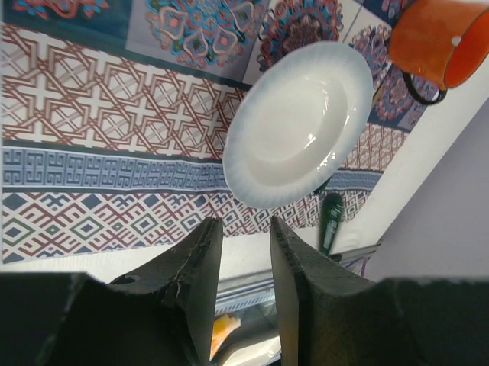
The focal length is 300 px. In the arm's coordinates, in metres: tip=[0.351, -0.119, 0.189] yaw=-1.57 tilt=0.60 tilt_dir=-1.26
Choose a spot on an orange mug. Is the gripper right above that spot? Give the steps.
Orange mug: at (438, 42)
Where the gripper would land: (139, 100)
Gap right in the image ~ 0.317 m
Gap up in the image ~ 0.018 m
Image right, in the arm's axes = (cos(yaw), sin(yaw)) = (cos(-1.57), sin(-1.57)) = (0.001, -1.000)
Image up, in the arm's axes = (-sin(yaw), cos(yaw)) = (1.000, 0.001)
Move = gap right * image right + gap up * image up = 0.317 * (0.001, -1.000) + 0.018 * (1.000, 0.001) = (0.018, -0.317) m
Target = tip + move = (0.351, -0.119) + (0.018, -0.317) = (0.369, -0.436) m
Distance to move = sqrt(0.018**2 + (-0.317)**2) = 0.318 m
Lined up (within 0.02 m)? 0.318 >= 0.02, so no
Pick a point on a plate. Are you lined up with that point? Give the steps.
Plate: at (299, 121)
Where the gripper would land: (139, 100)
Gap right in the image ~ 0.182 m
Gap up in the image ~ -0.070 m
Image right, in the arm's axes = (cos(yaw), sin(yaw)) = (cos(-1.57), sin(-1.57)) = (0.001, -1.000)
Image up, in the arm's axes = (-sin(yaw), cos(yaw)) = (1.000, 0.001)
Move = gap right * image right + gap up * image up = 0.182 * (0.001, -1.000) + (-0.070) * (1.000, 0.001) = (-0.070, -0.182) m
Target = tip + move = (0.351, -0.119) + (-0.070, -0.182) = (0.281, -0.301) m
Distance to move = sqrt((-0.070)**2 + (-0.182)**2) = 0.195 m
Lined up (within 0.02 m)? 0.195 >= 0.02, so no
